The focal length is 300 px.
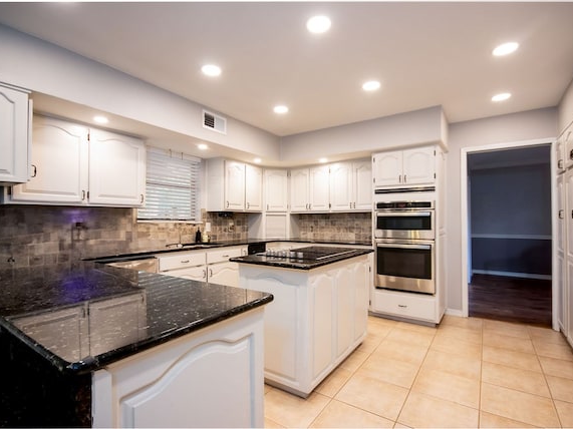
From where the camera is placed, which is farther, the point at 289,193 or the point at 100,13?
the point at 289,193

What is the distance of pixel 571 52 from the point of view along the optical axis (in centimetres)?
230

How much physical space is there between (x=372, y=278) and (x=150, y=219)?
2.90 meters

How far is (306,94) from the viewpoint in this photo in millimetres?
3032

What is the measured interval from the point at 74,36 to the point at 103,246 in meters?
1.90

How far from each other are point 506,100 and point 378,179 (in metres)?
1.53

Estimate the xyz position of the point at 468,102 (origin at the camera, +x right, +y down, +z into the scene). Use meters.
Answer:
(1.96, -1.21, 3.26)

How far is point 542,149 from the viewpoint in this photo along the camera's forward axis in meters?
5.46

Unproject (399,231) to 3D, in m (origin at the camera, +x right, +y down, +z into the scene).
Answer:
(1.39, 0.20, 3.69)

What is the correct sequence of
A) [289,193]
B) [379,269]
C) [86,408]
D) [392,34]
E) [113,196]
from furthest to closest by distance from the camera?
[289,193]
[379,269]
[113,196]
[392,34]
[86,408]

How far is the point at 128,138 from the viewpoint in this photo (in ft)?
9.90

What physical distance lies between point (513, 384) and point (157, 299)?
2627 mm

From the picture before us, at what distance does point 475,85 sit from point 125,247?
3.91m

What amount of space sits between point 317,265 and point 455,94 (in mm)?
2388

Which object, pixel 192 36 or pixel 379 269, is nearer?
pixel 192 36

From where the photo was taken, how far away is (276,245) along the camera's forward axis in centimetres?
469

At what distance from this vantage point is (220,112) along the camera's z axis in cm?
348

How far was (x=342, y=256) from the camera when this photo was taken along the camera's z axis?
2.49 meters

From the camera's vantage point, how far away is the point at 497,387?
2.22 metres

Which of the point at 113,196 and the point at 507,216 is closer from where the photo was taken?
the point at 113,196

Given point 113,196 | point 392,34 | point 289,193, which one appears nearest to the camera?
point 392,34

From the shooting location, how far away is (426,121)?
3397 mm

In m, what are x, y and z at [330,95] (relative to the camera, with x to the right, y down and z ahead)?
(0.45, -1.21, 3.07)
